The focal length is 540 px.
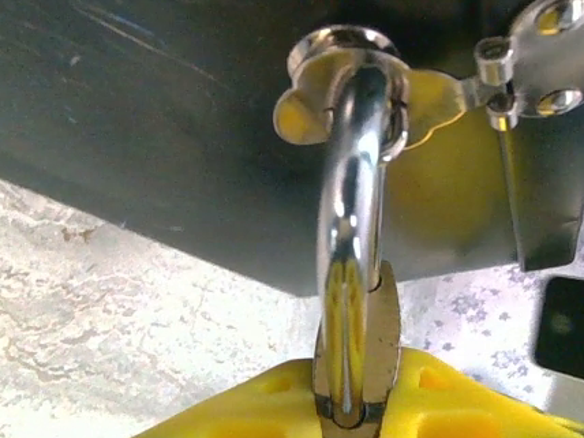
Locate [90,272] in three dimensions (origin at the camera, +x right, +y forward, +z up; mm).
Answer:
(-66, 183, -17)

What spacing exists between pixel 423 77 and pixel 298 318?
0.279m

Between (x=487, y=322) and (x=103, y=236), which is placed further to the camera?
(x=487, y=322)

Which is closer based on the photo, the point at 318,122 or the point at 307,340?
the point at 318,122

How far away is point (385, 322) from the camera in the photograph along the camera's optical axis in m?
0.082

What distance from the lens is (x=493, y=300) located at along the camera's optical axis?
0.715 meters

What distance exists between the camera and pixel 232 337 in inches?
10.53

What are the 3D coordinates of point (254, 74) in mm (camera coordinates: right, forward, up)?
(-5, 71, 19)

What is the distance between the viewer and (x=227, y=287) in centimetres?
25.5

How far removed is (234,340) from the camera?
10.55 inches

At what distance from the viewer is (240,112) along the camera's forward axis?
80mm

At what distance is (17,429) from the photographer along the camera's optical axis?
0.559 feet

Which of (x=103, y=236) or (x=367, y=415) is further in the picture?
(x=103, y=236)

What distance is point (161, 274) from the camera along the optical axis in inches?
8.42

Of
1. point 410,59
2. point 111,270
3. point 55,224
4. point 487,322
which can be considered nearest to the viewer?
point 410,59

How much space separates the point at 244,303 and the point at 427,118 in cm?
21.6

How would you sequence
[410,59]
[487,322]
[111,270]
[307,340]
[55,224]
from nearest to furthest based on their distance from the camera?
[410,59] → [55,224] → [111,270] → [307,340] → [487,322]

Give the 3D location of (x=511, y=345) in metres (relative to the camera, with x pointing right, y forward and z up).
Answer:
(0.288, 0.690, -0.167)

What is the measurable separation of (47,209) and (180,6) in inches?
4.73

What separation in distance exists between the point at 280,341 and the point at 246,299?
5.3 centimetres

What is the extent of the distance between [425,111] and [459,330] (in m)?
0.712

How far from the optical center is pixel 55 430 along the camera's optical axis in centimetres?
18.3

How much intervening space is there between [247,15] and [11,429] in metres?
0.158
